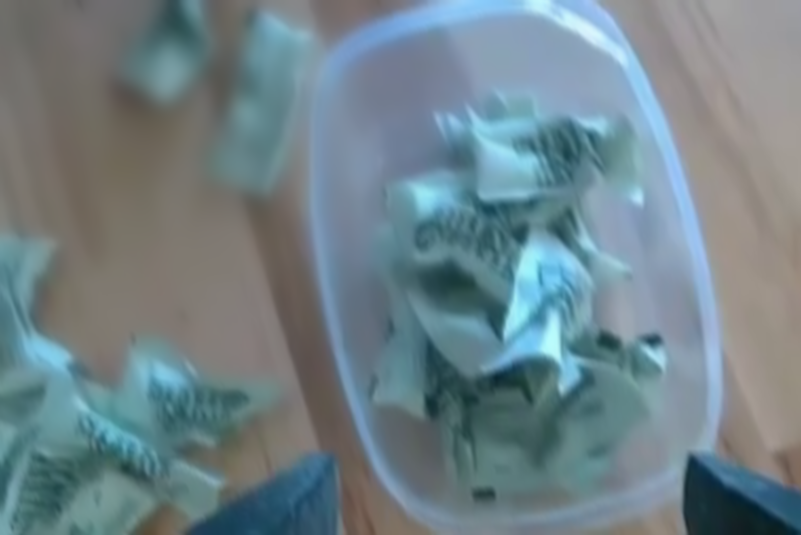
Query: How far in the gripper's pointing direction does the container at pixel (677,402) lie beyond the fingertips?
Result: 101 millimeters.
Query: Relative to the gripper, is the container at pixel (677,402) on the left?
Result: No.
